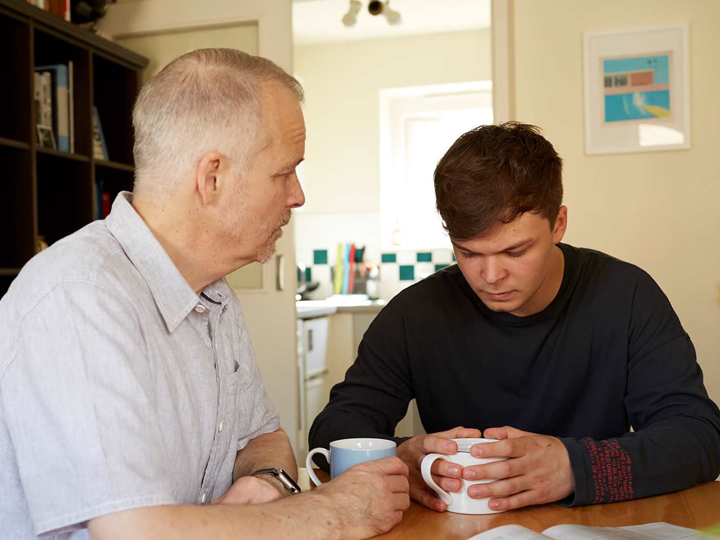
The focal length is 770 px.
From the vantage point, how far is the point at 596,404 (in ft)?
4.97

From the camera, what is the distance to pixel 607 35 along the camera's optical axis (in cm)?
302

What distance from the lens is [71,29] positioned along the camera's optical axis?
9.46 feet

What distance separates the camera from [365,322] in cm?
445

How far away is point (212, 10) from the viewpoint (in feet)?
11.2

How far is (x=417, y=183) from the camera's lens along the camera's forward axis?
5219 millimetres

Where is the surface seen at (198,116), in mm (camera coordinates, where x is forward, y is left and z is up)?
(1062, 223, 213)

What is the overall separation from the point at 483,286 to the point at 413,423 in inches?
107

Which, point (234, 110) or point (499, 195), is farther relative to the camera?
point (499, 195)

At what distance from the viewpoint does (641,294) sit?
1521 millimetres

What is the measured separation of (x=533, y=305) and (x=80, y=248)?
91 cm

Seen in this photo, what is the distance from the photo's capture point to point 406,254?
5.08 meters

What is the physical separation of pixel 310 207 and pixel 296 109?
411cm

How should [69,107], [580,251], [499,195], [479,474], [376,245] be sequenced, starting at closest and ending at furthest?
[479,474], [499,195], [580,251], [69,107], [376,245]

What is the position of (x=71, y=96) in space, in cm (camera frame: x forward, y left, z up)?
(302, 114, 69)

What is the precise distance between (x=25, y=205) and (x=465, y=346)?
1819 millimetres

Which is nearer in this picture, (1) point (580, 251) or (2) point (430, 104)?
(1) point (580, 251)

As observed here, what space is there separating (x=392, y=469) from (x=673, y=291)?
2274 mm

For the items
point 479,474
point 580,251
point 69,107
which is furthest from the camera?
point 69,107

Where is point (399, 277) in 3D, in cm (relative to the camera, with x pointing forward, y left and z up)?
(507, -26, -5)

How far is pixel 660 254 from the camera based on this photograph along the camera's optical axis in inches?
118

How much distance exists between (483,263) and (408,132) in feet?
12.8

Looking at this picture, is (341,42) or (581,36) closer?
(581,36)
